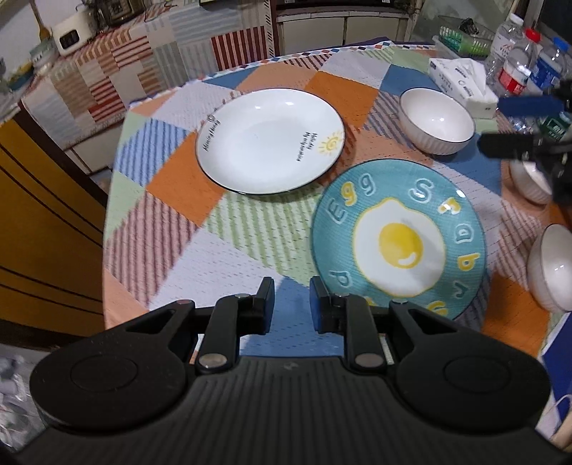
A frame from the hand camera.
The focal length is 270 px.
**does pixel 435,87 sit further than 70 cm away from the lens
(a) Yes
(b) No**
(b) No

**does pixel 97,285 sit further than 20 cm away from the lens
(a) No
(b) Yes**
(b) Yes

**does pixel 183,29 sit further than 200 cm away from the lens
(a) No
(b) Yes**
(a) No

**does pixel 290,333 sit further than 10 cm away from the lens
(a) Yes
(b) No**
(a) Yes

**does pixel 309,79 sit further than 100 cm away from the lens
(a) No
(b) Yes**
(a) No

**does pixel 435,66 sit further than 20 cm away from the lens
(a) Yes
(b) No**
(a) Yes

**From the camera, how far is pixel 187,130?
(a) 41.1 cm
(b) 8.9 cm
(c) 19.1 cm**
(a) 41.1 cm

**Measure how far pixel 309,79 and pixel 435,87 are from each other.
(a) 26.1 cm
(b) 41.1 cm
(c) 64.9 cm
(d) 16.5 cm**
(a) 26.1 cm

